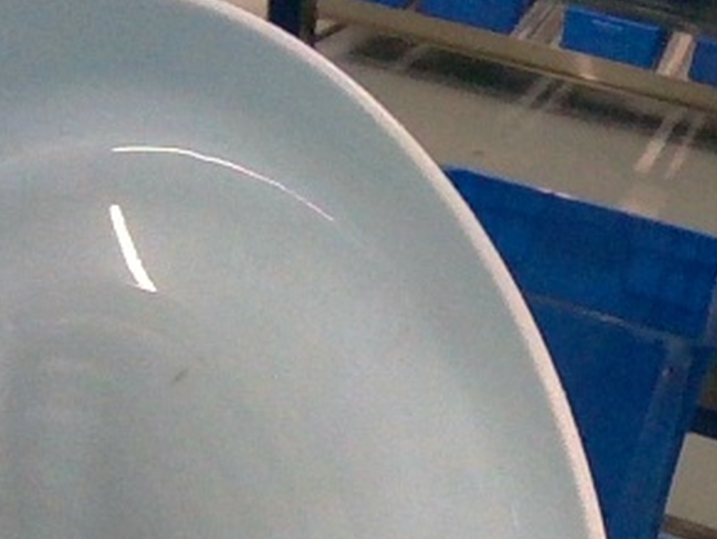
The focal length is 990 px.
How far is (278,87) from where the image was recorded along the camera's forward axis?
121 millimetres

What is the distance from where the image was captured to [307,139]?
0.401ft

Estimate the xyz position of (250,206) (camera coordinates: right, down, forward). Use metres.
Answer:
(-0.013, -0.008, 0.132)

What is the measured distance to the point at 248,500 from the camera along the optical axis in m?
0.12

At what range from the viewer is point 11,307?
149 millimetres

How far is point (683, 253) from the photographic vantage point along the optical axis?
3.348 ft

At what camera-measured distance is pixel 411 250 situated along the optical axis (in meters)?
0.11

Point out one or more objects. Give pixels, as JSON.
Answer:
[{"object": "blue tray", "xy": [616, 384]}]

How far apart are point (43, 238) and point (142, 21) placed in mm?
36

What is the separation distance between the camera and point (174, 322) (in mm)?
136

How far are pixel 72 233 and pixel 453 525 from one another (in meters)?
0.07

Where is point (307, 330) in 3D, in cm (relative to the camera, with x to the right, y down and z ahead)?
(-0.6, 0.8, 12.5)

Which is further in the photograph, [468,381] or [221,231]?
[221,231]

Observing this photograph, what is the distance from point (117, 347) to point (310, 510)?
37mm

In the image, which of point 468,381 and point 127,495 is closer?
point 468,381

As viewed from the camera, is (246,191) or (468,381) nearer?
(468,381)

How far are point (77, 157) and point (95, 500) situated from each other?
0.155 ft

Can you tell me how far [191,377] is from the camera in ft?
0.44
